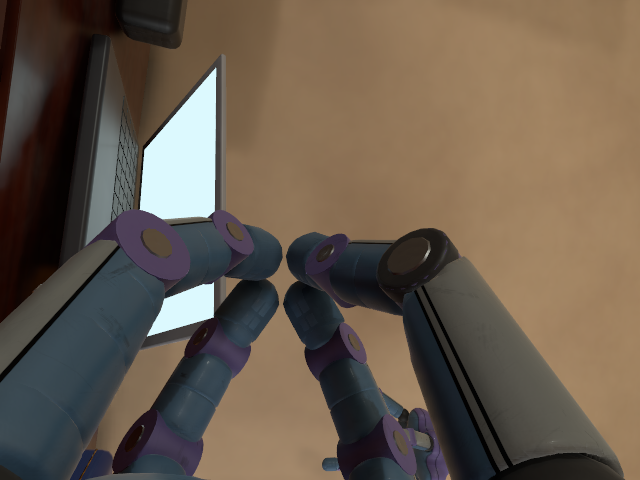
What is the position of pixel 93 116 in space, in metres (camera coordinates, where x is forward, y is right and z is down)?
(0.396, -0.237, -0.129)

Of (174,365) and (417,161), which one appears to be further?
(417,161)

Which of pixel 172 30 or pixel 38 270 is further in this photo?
pixel 172 30

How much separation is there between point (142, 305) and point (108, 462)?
44.7 cm

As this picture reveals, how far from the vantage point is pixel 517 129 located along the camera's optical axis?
93.4 cm

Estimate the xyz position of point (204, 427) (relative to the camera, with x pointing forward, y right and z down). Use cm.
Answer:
(14.0, -4.3, 6.9)

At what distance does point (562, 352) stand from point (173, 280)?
3.821ft

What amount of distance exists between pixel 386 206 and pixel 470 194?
0.723 ft

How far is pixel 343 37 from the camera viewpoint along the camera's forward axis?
0.81 meters

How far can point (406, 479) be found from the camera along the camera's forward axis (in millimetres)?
125

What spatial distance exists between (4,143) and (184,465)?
30.0 cm

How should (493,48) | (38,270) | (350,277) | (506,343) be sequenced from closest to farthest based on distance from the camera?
(506,343), (350,277), (38,270), (493,48)

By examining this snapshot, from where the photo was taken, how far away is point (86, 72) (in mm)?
412

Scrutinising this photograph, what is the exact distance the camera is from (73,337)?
0.06 m

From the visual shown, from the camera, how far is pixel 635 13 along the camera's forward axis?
1015 mm

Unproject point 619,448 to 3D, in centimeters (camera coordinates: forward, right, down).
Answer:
(106.1, 84.1, 58.5)

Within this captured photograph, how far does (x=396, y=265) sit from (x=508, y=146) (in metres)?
0.97

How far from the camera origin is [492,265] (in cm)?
93.1

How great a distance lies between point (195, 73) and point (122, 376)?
0.78 m

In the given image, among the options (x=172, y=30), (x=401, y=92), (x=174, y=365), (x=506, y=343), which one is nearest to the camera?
(x=506, y=343)

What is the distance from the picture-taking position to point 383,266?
0.10m

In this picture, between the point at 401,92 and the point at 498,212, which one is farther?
the point at 498,212

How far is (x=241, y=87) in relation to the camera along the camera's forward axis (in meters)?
0.76
